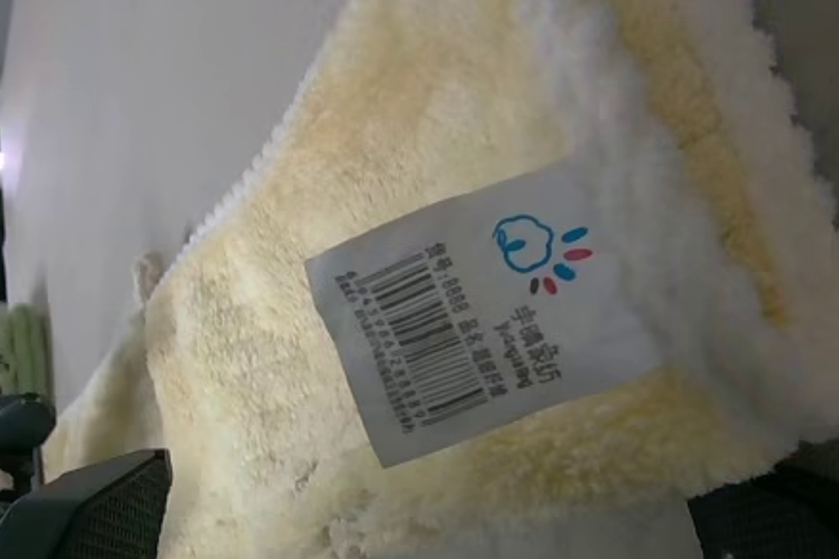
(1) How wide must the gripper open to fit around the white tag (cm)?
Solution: 3.4
